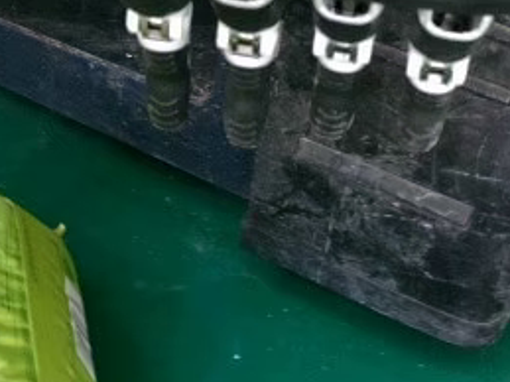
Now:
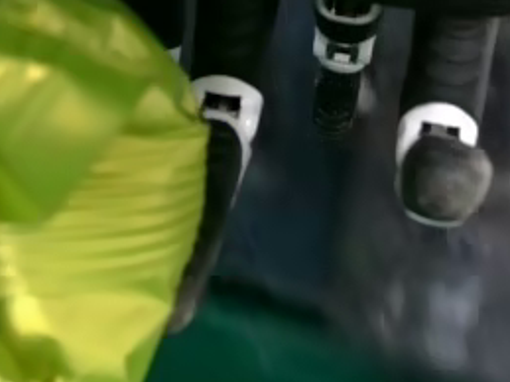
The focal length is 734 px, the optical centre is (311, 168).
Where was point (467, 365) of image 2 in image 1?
[336, 284]
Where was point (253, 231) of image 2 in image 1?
[202, 146]
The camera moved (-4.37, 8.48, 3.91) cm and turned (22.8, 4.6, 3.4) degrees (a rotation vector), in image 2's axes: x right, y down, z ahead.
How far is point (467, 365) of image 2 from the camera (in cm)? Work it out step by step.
Match in image 1: (336, 284)
Lens distortion: too large to triangulate
Depth ≈ 17.6 cm
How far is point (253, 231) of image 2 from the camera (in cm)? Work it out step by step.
Match in image 1: (202, 146)
Lens distortion: small
With the camera's turn undone = (202, 146) rotated by (-22.8, -4.6, -3.4) degrees = (138, 462)
Disparity in y = 462 − 231 = 231 px
Pixels from centre = 462 − 168 = 294 px
Depth = (focal length × move down − pixels from centre × move ahead) ÷ disparity = (734 × 8.48 − 294 × 3.91) ÷ 231 = (6224.32 − 1149.54) ÷ 231 = 5074.78 ÷ 231 = 22.0 cm
